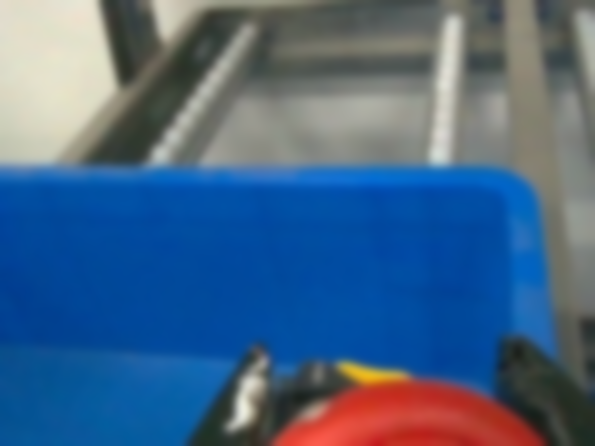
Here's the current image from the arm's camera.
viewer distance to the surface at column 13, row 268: 18 inches
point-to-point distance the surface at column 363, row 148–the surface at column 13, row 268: 26 inches
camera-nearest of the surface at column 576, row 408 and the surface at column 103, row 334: the surface at column 576, row 408
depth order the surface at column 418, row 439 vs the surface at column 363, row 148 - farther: the surface at column 363, row 148
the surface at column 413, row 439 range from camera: 3 inches
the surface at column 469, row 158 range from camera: 39 inches
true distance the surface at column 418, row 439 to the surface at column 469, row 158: 38 inches
